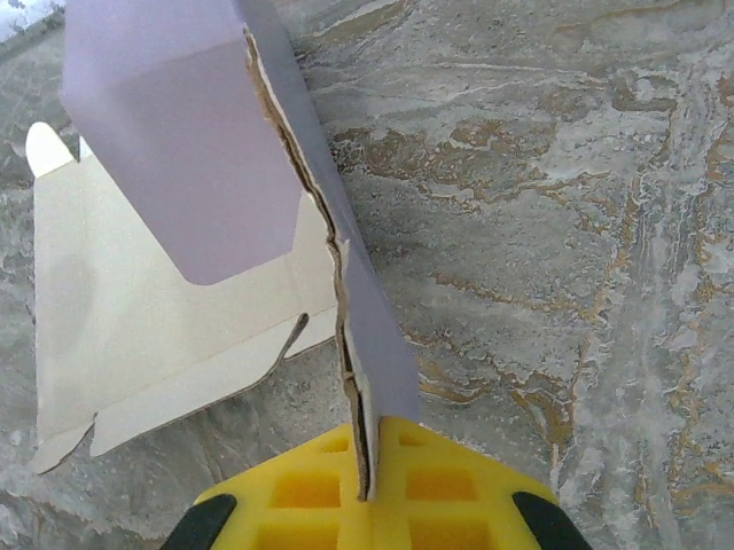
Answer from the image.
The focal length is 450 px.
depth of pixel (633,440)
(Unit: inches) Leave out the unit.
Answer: 7.0
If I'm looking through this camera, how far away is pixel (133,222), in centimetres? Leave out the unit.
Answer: 28.5
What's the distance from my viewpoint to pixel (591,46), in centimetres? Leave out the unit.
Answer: 21.4
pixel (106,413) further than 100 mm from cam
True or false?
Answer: True
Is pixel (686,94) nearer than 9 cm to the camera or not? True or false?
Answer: False
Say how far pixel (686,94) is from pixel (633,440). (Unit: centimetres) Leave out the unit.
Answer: 15.0
